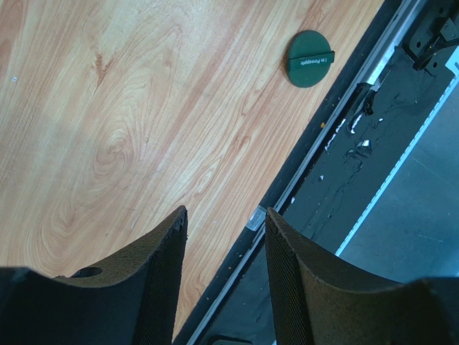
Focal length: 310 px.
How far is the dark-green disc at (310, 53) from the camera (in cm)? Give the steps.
Physical size ~ 5.3 cm
Edge pixels: (295, 85), (321, 34)
Size in the image = sqrt((321 - 295)**2 + (85 - 34)**2) = 57 px
Distance from the camera = focal length * physical size / size in the image = 310 * 5.3 / 57 = 28.8 cm
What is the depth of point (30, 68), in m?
0.224
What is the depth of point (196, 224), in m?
0.330
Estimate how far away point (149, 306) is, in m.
0.071
